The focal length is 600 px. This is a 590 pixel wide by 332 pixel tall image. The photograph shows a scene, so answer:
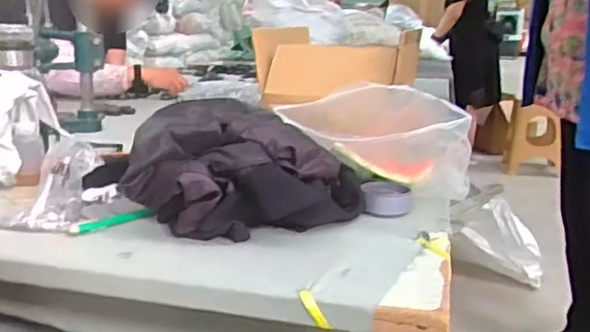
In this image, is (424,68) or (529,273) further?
(424,68)

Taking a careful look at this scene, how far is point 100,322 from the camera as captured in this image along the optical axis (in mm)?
732

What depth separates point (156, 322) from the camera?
72.5cm

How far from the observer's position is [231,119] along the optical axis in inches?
27.05

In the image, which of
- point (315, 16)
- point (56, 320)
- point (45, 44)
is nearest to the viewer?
point (56, 320)

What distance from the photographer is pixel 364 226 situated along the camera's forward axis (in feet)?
2.372

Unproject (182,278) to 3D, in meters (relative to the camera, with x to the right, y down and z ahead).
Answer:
(-0.108, 0.108, 0.571)

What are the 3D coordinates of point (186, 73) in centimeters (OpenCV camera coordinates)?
(-40.6, -34.8, 223.3)

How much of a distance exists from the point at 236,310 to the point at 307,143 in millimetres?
228

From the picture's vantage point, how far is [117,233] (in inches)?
26.87

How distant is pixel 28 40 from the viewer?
0.904m

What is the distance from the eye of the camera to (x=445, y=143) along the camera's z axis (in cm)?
74.0

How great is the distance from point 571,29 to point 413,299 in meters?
0.937

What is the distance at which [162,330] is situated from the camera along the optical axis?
726mm

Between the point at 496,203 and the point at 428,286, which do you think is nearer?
the point at 428,286

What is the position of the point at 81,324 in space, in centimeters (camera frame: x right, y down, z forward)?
(-26.3, 19.5, 73.3)

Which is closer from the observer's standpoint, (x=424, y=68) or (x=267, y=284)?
(x=267, y=284)

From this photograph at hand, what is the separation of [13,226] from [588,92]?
106.3 centimetres

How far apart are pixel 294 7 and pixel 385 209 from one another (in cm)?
154.1

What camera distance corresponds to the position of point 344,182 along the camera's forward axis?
78.6 centimetres

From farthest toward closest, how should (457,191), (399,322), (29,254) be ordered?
1. (457,191)
2. (29,254)
3. (399,322)

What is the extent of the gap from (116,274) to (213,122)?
204 millimetres

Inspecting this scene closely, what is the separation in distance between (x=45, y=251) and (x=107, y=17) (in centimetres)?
132.1
